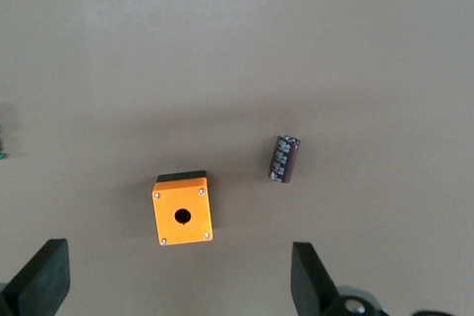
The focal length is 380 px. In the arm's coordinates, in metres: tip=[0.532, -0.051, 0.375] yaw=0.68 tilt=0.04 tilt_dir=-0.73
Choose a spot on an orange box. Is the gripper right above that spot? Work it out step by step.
Orange box: pixel (179, 194)
Spot straight below the gripper: (196, 112)
Gap right in the picture: about -0.024 m
Gap up in the picture: about -0.100 m
Picture right, in the arm's axes = (cos(yaw), sin(yaw)) = (cos(0.68), sin(0.68)) = (0.778, 0.629)
Picture up, in the arm's axes = (-sin(yaw), cos(yaw)) = (-0.629, 0.778)
Move = gap right * picture right + gap up * picture up = -0.024 * (0.778, 0.629) + (-0.100) * (-0.629, 0.778) = (0.044, -0.093) m
Goal = tip + move = (0.532, -0.051) + (0.044, -0.093) = (0.576, -0.144) m
Length of the move = sqrt(0.044^2 + (-0.093)^2) = 0.103 m
Lined up (within 0.02 m)? 0.103 >= 0.02, so no
